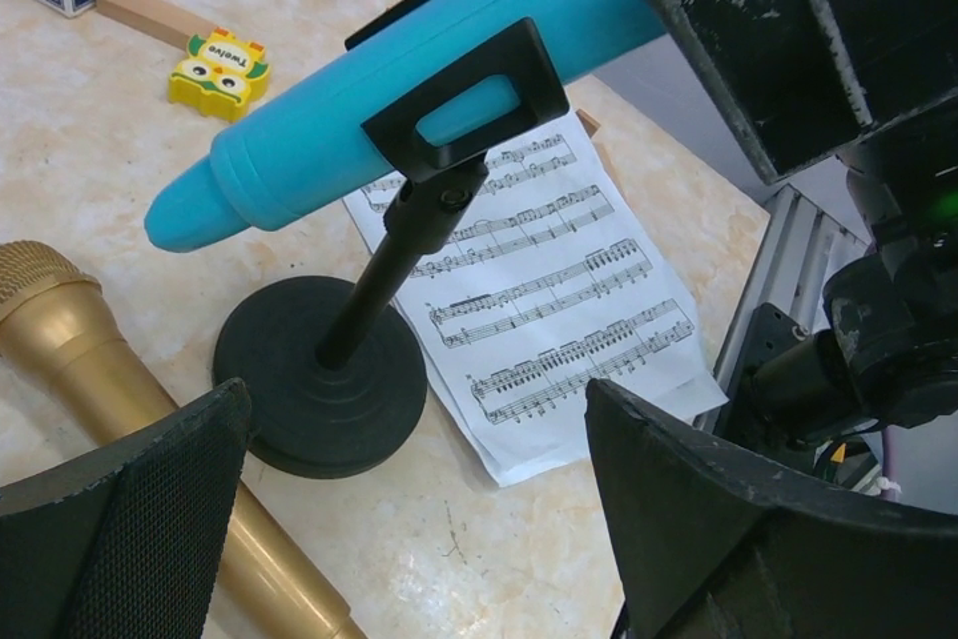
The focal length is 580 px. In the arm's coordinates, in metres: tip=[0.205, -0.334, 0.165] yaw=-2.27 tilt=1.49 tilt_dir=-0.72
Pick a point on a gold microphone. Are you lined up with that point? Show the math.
Gold microphone: pixel (37, 306)
Where the gripper would land if it went straight down: (309, 538)
Gap right in the image ≈ -0.128 m
Gap up in the image ≈ 0.066 m
Image right, in the arm's axes = (cos(yaw), sin(yaw)) = (cos(-2.27), sin(-2.27)) = (-0.644, -0.765)
Image up, in the arm's axes = (-sin(yaw), cos(yaw)) = (0.765, -0.644)
Move = gap right * image right + gap up * image up = -0.128 * (-0.644, -0.765) + 0.066 * (0.765, -0.644) = (0.133, 0.055) m
New position = tip + move = (0.205, -0.334) + (0.133, 0.055) = (0.338, -0.279) m
Length of the move = sqrt(0.133^2 + 0.055^2) = 0.144 m
Lined up (within 0.02 m)? 0.144 >= 0.02, so no
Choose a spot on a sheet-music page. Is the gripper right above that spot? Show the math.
Sheet-music page: pixel (547, 305)
Where the gripper would land if it went straight down: (309, 538)
Gap right in the image ≈ 0.141 m
Gap up in the image ≈ 0.163 m
Image right, in the arm's axes = (cos(yaw), sin(yaw)) = (cos(-2.27), sin(-2.27)) = (-0.644, -0.765)
Image up, in the arm's axes = (-sin(yaw), cos(yaw)) = (0.765, -0.644)
Move = gap right * image right + gap up * image up = 0.141 * (-0.644, -0.765) + 0.163 * (0.765, -0.644) = (0.034, -0.213) m
New position = tip + move = (0.205, -0.334) + (0.034, -0.213) = (0.239, -0.547) m
Length of the move = sqrt(0.034^2 + (-0.213)^2) = 0.216 m
Lined up (within 0.02 m)? 0.216 >= 0.02, so no
